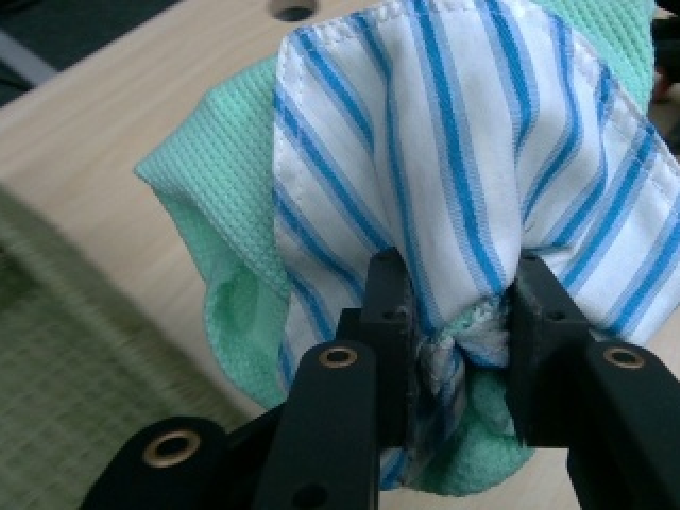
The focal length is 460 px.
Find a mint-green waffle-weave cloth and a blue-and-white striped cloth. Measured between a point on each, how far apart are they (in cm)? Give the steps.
Mint-green waffle-weave cloth: pixel (207, 168), depth ≈ 11.2 cm
Blue-and-white striped cloth: pixel (470, 149), depth ≈ 8.3 cm
Gap across the image ≈ 6.1 cm
Depth gap = 11.2 − 8.3 = 2.9 cm
Straight-line distance = √(gap across the image² + depth gap²) = √(6.1² + 2.9²) = 6.8 cm
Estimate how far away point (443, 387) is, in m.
0.090
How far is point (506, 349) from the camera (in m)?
0.090
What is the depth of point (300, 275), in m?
0.112
